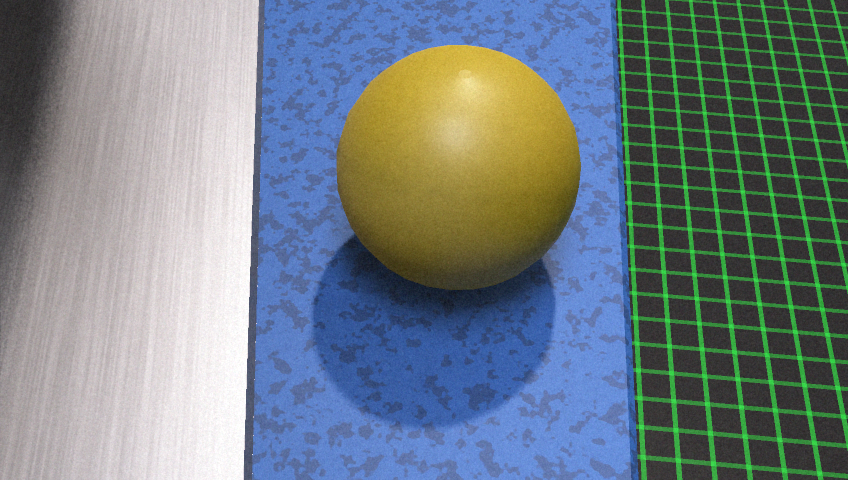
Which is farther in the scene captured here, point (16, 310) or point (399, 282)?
point (399, 282)

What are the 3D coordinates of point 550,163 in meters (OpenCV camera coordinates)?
(0.027, -0.016, 0.231)

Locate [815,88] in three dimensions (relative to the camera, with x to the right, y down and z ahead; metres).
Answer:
(0.575, -0.222, 1.587)

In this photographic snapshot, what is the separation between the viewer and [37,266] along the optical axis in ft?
0.800

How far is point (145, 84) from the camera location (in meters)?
0.286

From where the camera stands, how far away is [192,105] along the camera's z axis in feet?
0.921

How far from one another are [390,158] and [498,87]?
0.090 ft

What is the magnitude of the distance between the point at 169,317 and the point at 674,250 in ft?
3.919

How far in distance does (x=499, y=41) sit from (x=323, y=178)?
0.078 meters

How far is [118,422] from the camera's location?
21.8cm

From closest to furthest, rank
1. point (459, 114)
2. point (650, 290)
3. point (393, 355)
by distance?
point (459, 114) < point (393, 355) < point (650, 290)

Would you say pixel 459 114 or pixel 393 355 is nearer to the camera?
pixel 459 114

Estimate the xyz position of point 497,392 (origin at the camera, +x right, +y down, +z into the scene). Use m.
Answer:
(0.017, 0.035, 0.246)

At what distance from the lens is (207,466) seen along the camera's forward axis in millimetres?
212

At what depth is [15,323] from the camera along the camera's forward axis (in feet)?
0.766

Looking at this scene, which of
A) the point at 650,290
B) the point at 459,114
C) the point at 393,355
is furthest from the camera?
the point at 650,290

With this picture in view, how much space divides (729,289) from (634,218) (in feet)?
0.507

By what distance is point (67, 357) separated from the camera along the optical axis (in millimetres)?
228

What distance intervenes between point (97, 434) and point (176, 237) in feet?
0.175

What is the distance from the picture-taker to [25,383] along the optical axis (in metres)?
0.223

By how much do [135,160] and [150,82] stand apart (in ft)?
0.096

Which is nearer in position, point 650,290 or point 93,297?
point 93,297

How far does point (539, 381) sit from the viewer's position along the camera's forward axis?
0.248 m
